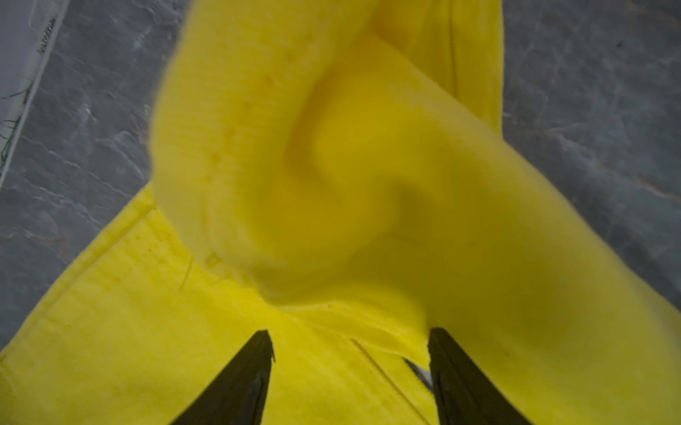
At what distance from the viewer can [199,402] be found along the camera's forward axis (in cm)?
6.2

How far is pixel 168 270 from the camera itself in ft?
0.376

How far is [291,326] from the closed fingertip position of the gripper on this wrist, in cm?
3.3

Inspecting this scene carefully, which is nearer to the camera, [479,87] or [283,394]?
[479,87]

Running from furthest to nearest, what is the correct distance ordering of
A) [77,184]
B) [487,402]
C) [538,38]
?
[77,184], [538,38], [487,402]

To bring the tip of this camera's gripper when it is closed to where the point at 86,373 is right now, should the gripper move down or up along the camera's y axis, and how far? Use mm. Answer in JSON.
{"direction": "down", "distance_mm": 31}

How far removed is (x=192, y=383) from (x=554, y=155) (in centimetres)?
19.7

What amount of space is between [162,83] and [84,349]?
0.441ft

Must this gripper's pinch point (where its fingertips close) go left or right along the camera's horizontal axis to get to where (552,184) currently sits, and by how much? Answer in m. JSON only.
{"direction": "right", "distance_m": 0.086}

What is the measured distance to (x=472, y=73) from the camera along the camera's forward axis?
92mm

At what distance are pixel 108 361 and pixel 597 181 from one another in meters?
0.243

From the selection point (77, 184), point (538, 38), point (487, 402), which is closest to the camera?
point (487, 402)

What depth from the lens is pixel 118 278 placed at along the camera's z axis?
11.7 centimetres

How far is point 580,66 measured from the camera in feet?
0.297

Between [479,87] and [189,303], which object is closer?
[479,87]

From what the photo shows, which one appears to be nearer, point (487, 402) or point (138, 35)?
point (487, 402)

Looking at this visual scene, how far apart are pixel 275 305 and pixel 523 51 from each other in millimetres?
141

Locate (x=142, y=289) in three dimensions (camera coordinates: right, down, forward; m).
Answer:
(-0.099, 0.037, 0.117)

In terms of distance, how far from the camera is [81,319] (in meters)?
0.122

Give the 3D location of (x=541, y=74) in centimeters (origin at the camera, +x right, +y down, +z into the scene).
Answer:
(7.6, -4.9, 9.2)

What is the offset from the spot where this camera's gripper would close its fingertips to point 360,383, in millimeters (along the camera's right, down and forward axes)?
(8, 30, 23)

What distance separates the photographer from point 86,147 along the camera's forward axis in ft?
0.364

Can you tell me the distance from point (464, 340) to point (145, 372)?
0.530 ft

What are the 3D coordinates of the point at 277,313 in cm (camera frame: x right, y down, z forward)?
(-3.2, 4.7, 11.5)

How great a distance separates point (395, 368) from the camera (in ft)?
0.380

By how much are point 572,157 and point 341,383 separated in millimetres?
139

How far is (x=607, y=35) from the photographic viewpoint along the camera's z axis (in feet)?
0.290
